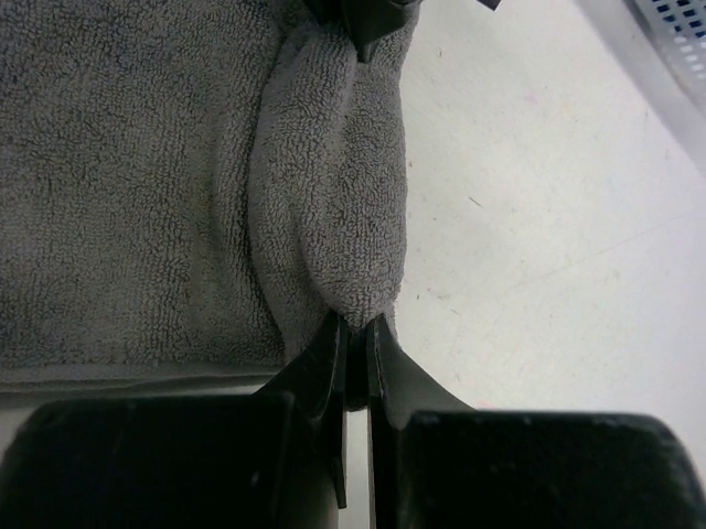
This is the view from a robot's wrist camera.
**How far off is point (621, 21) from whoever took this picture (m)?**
0.324 m

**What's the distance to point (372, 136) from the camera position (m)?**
0.143 m

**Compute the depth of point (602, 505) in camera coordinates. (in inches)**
1.2 in

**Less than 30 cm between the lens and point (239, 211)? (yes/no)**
yes

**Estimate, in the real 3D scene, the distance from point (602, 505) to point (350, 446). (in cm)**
19.1 cm

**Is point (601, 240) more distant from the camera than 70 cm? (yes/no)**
no

